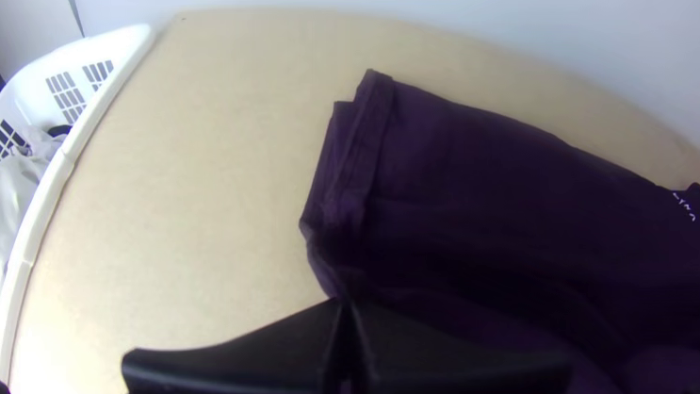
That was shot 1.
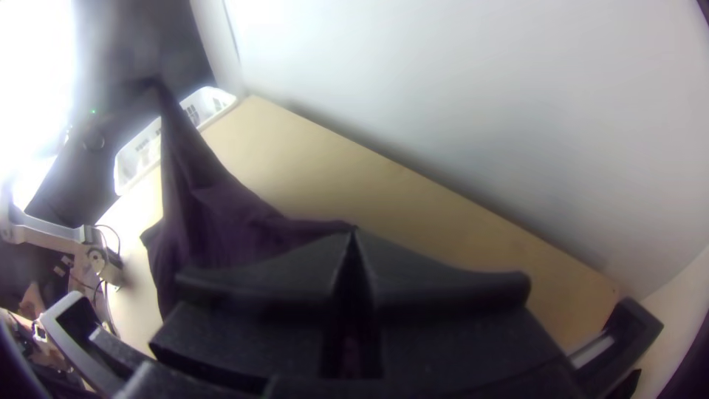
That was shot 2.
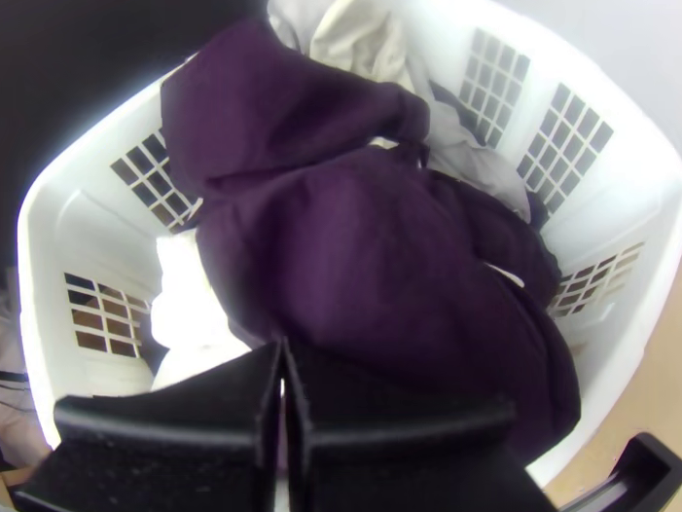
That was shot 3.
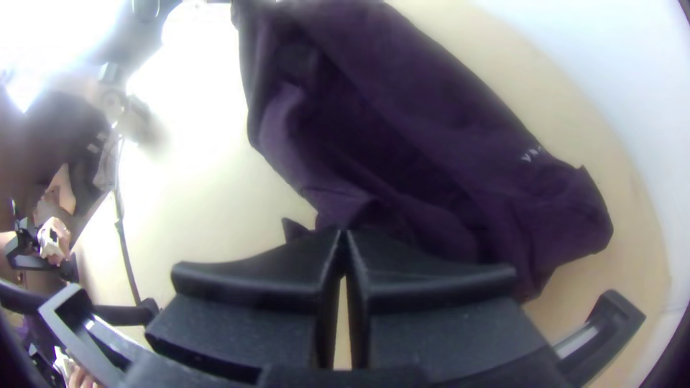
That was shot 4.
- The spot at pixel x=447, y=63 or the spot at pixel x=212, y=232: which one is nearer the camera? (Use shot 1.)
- The spot at pixel x=212, y=232.
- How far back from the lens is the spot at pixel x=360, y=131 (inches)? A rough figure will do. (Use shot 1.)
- 9 inches.
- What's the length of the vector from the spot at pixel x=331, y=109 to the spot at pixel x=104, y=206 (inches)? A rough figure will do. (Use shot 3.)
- 11 inches.
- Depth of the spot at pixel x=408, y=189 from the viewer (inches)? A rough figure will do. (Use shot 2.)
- 20 inches.
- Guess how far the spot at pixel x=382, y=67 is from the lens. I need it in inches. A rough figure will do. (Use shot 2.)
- 21 inches.
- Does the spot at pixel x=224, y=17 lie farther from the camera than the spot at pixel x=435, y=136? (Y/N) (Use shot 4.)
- Y.
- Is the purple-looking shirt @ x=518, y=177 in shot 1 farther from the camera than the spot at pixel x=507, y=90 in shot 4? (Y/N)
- N.
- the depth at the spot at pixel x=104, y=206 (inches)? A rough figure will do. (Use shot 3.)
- 11 inches.
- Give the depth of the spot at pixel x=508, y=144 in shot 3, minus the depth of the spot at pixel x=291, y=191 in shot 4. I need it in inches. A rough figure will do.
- 5 inches.
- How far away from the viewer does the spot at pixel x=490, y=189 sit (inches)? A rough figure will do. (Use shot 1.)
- 9 inches.
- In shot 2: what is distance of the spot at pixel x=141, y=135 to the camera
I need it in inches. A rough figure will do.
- 32 inches.
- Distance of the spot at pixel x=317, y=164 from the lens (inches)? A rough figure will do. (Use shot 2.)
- 22 inches.
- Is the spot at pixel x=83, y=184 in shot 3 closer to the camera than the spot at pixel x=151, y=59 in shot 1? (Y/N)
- Y.
